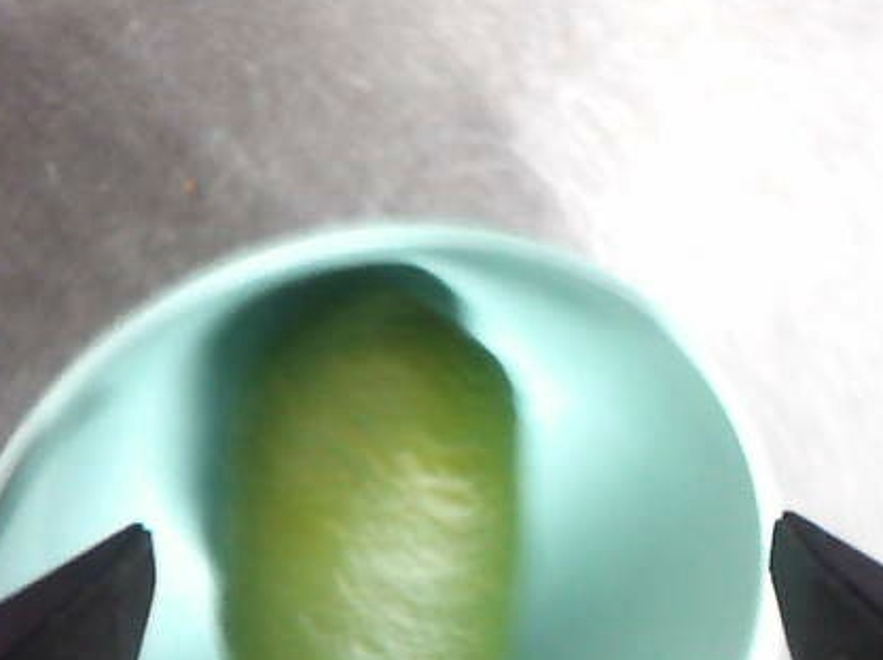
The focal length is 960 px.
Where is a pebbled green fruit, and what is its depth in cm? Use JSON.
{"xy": [369, 536], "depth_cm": 14.3}
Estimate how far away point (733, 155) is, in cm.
19.8
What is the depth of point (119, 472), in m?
0.16
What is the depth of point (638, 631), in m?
0.17
